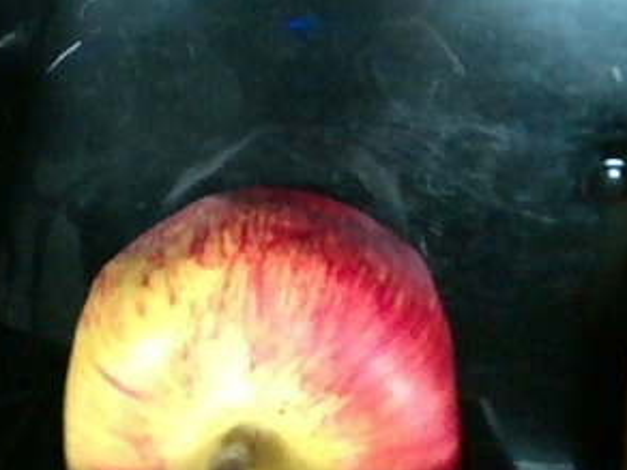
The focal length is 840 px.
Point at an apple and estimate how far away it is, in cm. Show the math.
Position in the image: (263, 438)
Endpoints: (65, 416), (456, 416)
Size in pixels = 456 - 65 = 391 px
Real size ≈ 5.7 cm
Depth = focal length * real size / size in pixels = 840 * 5.7 / 391 = 12.2 cm
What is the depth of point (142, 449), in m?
0.12
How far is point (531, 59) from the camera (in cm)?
17.5
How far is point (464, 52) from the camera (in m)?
0.17
